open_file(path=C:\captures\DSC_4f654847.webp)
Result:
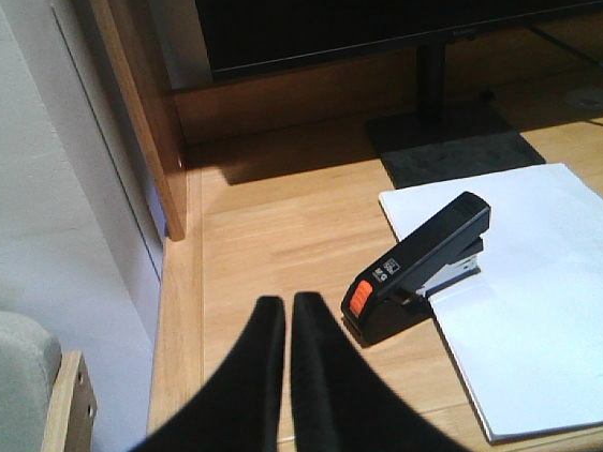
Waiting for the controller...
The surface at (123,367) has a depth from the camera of 0.70 meters.
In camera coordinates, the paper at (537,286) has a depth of 0.47 meters.
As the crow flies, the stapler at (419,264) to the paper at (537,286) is 0.12 meters.
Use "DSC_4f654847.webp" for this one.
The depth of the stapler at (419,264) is 0.43 meters.
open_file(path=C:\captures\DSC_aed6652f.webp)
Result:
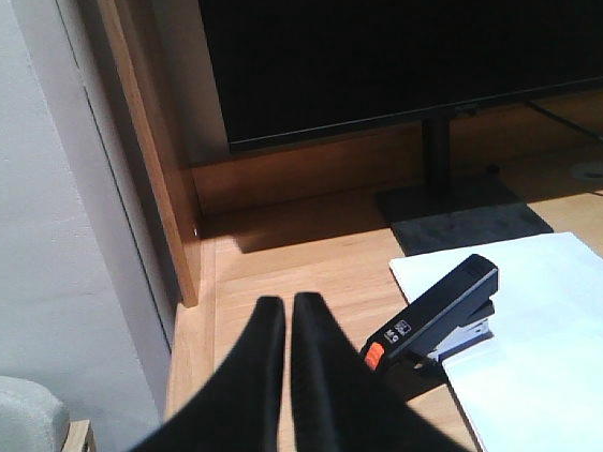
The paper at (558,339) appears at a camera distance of 0.49 meters.
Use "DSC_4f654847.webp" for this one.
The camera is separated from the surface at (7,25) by 0.42 meters.
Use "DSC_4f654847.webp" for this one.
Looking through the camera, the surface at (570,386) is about 0.40 meters away.
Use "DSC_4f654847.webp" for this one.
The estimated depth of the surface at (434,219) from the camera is 0.45 meters.
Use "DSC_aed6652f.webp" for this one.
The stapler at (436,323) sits 0.44 meters from the camera.
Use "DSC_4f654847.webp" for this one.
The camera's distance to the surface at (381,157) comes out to 0.67 meters.
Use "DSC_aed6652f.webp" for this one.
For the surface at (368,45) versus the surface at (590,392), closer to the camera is the surface at (590,392).
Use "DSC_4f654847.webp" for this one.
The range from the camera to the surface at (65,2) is 0.55 meters.
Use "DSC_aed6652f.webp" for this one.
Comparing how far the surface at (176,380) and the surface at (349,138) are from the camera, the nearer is the surface at (176,380).
